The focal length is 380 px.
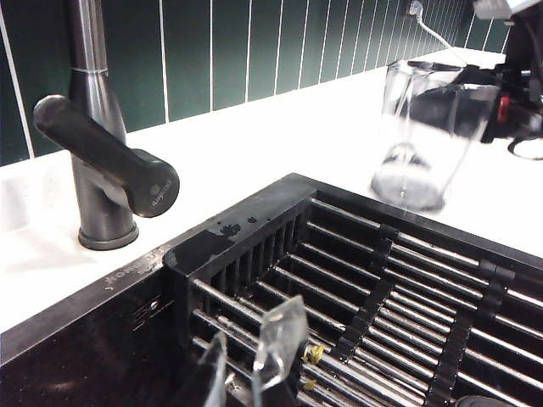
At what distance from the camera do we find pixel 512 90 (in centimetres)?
31.2

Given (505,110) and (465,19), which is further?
(465,19)

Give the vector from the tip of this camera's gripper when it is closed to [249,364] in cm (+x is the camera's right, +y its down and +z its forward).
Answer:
(-1.4, 8.8, 21.0)

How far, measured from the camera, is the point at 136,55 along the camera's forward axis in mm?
390

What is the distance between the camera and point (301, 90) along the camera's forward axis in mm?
692

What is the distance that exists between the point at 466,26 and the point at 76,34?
182.5 centimetres

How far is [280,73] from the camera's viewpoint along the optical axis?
62.0cm

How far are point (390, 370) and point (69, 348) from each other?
24.7cm

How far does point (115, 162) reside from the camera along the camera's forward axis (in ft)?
0.78

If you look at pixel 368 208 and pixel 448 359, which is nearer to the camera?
pixel 448 359

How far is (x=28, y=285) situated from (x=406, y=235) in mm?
340

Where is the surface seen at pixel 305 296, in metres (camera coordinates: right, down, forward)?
(0.028, 0.098, 0.410)

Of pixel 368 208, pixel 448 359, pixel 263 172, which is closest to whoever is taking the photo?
pixel 448 359

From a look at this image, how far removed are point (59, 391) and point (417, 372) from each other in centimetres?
27.3

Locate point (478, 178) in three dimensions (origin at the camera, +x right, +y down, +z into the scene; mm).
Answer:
(285, -37, 551)

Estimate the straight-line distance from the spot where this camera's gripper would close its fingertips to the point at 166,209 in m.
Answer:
0.21

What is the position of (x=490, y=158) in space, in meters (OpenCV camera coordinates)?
(0.346, -0.076, 0.632)

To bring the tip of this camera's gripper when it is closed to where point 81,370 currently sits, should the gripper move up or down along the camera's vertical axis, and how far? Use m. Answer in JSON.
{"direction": "down", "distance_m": 0.077}

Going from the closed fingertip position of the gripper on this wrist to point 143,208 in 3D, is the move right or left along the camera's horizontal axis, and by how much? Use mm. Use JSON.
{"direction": "left", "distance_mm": 84}

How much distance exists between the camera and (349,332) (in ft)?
1.17

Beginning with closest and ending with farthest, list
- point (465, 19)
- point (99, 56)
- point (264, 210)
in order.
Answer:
point (99, 56) → point (264, 210) → point (465, 19)

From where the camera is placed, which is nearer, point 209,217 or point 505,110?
point 505,110

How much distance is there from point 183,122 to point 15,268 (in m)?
0.25

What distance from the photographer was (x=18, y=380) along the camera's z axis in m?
0.23

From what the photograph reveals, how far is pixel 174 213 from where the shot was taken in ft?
1.27

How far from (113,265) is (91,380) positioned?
3.27 inches

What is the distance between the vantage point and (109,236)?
1.050 feet
